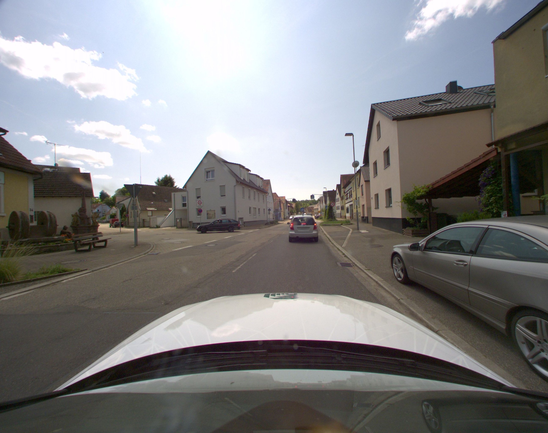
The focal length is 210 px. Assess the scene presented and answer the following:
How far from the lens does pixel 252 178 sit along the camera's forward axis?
3895 cm

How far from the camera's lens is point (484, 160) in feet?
23.8

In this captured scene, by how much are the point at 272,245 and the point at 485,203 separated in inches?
337

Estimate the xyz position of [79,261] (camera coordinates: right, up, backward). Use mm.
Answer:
(-7006, -1601, -7254)

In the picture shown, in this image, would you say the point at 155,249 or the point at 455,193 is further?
the point at 455,193

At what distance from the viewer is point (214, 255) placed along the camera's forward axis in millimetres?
8301

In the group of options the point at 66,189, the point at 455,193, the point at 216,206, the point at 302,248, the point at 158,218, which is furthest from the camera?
the point at 158,218

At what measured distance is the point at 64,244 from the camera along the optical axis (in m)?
9.59

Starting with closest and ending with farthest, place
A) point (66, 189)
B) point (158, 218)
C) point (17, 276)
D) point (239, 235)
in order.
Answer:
1. point (17, 276)
2. point (239, 235)
3. point (66, 189)
4. point (158, 218)

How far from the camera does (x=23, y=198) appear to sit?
13.2 metres

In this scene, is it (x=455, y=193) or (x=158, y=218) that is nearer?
(x=455, y=193)

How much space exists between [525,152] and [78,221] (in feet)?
107

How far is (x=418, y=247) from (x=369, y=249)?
200 inches

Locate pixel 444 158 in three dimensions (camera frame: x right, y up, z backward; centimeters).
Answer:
(944, 318, -1163)

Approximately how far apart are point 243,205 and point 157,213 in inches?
1008

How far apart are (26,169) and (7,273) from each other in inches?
518

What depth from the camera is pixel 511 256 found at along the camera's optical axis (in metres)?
2.16

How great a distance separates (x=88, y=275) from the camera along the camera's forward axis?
5.64m

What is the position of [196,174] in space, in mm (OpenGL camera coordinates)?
(-12380, 6085, -31192)

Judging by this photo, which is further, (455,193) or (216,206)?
(216,206)

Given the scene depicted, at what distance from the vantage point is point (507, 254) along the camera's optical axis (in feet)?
7.39

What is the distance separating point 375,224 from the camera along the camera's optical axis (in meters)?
19.1

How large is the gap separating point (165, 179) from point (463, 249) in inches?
2839
